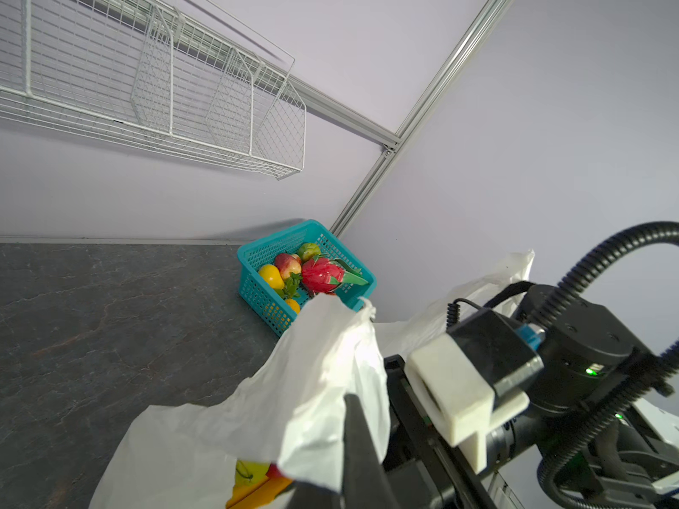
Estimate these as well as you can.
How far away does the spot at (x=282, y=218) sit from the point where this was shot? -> 84.2 cm
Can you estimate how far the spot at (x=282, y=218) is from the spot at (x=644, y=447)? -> 77.6 cm
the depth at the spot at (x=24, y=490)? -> 29.8 cm
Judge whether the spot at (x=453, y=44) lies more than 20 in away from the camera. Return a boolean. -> True
